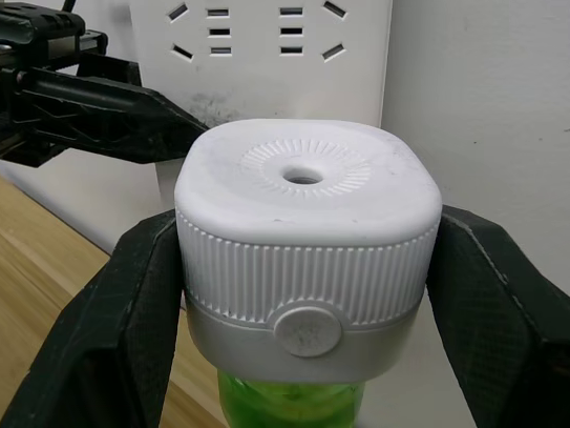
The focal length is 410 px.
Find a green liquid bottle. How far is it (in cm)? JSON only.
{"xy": [292, 402], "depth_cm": 9.8}
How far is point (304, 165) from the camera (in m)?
0.098
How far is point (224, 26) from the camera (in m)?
0.130
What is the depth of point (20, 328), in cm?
37.0
